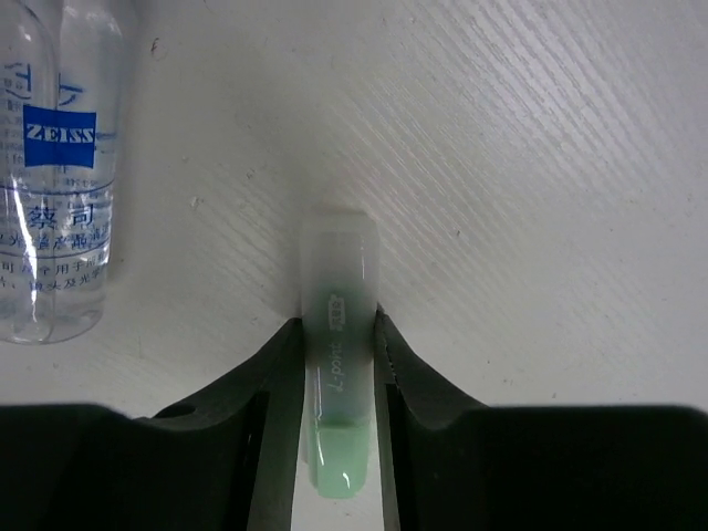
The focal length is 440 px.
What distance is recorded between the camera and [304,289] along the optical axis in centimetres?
13.8

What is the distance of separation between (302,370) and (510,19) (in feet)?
0.35

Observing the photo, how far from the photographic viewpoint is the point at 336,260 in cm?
13.2

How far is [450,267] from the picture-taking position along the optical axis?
136 mm

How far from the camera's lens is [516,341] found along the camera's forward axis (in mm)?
150

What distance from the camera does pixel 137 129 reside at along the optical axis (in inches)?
4.60

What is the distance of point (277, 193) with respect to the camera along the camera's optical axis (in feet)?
0.41

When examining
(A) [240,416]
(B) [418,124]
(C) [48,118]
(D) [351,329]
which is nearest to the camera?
(A) [240,416]

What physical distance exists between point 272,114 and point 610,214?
100 millimetres

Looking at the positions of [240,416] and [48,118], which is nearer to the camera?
[240,416]

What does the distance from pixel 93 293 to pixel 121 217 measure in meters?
0.02

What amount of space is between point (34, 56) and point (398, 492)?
0.11 meters

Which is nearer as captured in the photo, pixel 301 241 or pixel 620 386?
pixel 301 241

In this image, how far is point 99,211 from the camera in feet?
0.37

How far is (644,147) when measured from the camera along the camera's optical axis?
117mm

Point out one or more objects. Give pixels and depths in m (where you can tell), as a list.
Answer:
- green marker (335,260): 0.132 m
- clear bottle (55,199)

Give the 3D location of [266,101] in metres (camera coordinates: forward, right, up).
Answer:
(0.113, -0.023, 0.043)

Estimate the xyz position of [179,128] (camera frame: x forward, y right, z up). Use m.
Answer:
(0.117, -0.047, 0.037)
